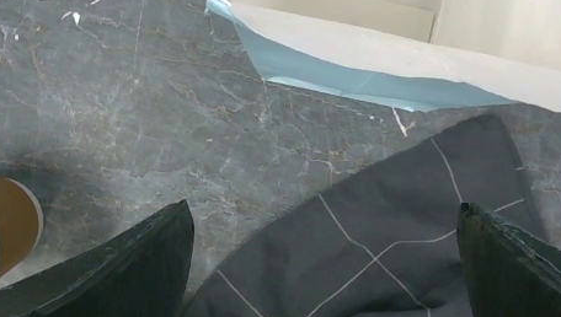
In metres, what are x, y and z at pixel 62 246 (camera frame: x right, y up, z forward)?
(-0.151, -0.061, 0.386)

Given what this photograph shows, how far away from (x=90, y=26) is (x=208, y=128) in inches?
4.18

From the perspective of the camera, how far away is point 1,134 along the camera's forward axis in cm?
38.3

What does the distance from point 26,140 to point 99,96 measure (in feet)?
0.192

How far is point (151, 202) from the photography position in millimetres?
383

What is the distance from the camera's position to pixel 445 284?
14.01 inches

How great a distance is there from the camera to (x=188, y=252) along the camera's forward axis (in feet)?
0.489

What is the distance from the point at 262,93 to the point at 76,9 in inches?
5.47

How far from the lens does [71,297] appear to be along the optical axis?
85 mm

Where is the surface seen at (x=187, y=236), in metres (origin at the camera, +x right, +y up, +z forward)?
(-0.024, -0.021, 0.145)

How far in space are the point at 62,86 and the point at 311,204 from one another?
19.0cm

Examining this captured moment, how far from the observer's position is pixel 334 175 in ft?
1.240

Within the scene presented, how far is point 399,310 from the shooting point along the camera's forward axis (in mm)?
349

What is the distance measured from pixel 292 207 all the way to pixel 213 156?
66 millimetres

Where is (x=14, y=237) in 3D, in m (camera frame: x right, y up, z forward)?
(-0.157, -0.047, 0.330)

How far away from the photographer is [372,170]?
14.63 inches

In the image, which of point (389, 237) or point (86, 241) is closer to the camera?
point (389, 237)

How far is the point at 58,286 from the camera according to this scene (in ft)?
0.298

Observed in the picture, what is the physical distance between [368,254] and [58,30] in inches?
10.37
